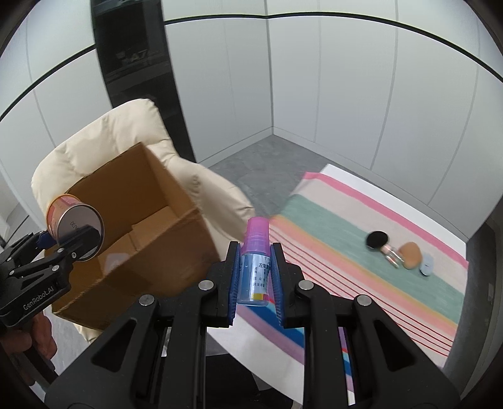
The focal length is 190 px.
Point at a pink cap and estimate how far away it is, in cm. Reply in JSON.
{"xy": [257, 227], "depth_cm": 12.4}
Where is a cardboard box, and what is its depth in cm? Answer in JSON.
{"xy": [157, 249], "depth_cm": 22.2}
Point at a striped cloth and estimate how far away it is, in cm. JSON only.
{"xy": [323, 225], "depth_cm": 40.6}
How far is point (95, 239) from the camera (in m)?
0.134
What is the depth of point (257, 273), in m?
0.100
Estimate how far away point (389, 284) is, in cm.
28.5
